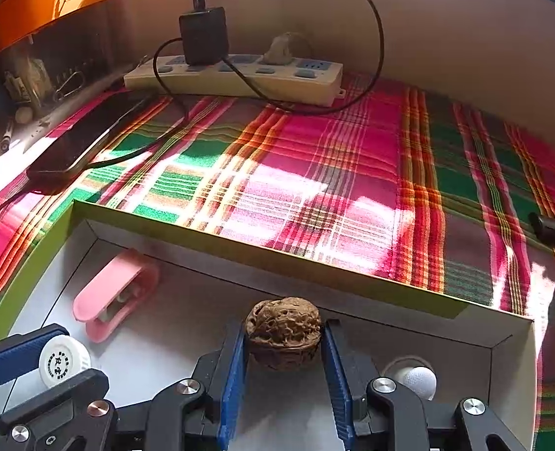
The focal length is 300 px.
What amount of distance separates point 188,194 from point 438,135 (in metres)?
0.230

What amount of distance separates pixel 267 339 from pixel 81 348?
0.271 ft

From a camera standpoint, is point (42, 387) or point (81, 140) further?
point (81, 140)

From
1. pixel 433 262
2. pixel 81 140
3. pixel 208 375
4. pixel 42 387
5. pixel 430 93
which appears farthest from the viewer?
pixel 430 93

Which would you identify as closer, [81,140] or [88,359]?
[88,359]

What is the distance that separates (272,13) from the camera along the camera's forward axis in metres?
0.325

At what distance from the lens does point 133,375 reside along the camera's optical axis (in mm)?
114

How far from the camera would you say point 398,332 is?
0.411 feet

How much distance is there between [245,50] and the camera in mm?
374

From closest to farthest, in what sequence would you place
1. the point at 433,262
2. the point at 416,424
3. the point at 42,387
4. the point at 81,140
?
1. the point at 416,424
2. the point at 42,387
3. the point at 433,262
4. the point at 81,140

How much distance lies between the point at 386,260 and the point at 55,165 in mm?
268

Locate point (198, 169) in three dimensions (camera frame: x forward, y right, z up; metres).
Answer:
(0.206, -0.055, 0.040)

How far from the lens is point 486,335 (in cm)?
10.9

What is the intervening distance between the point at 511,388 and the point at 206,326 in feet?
0.471

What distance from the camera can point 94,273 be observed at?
0.150 m

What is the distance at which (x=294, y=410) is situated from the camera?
0.349ft

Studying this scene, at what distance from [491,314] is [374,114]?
0.223 m

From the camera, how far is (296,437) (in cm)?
9.9

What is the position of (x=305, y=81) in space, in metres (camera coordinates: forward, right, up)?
(0.261, 0.026, 0.136)

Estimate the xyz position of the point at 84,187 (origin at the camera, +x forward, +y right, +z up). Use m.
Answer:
(0.204, -0.153, 0.033)

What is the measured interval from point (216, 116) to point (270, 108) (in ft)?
0.165

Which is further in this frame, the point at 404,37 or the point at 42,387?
the point at 404,37

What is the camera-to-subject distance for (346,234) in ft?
0.550
